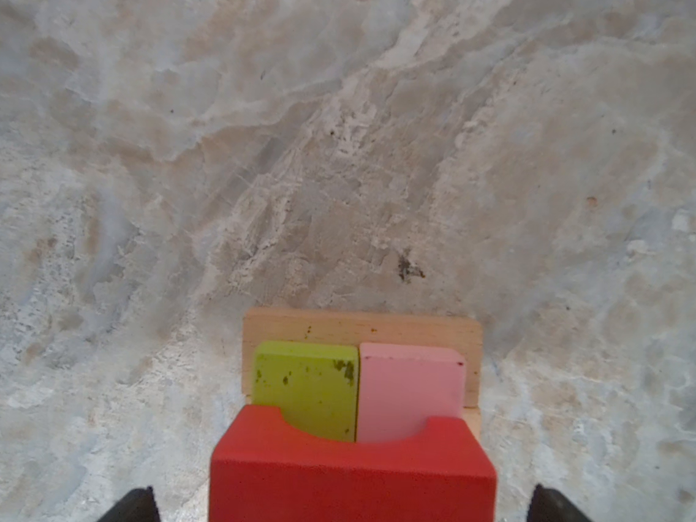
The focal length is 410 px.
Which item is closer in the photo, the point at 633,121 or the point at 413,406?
the point at 413,406

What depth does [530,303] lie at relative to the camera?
14.2 cm

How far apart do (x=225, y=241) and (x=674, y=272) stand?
0.153 meters

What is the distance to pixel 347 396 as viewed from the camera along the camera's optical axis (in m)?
0.113

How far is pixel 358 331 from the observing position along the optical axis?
128mm

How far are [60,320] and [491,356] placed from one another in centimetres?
15.2

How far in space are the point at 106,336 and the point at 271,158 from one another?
82mm

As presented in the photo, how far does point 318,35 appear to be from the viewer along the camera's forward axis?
139mm

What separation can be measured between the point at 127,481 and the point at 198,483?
0.026 meters

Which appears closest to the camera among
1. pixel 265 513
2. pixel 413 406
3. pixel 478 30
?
pixel 265 513

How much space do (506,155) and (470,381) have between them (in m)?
0.071

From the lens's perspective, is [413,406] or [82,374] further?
[82,374]

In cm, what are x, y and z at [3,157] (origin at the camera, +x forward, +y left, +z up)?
(14.2, 11.9, 3.4)

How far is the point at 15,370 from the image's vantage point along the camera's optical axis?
14.4 centimetres

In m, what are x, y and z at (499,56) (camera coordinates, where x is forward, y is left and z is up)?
(0.139, -0.050, 0.063)

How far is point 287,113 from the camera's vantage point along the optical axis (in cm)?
14.0

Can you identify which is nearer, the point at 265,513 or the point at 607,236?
the point at 265,513

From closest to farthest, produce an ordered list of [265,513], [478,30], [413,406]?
[265,513] → [413,406] → [478,30]

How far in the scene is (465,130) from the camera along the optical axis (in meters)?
0.140

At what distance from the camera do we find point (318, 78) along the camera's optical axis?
0.459 ft

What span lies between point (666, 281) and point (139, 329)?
0.182 m

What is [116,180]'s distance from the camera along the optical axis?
142 mm

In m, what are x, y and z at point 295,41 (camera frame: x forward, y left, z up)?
(0.139, 0.018, 0.068)
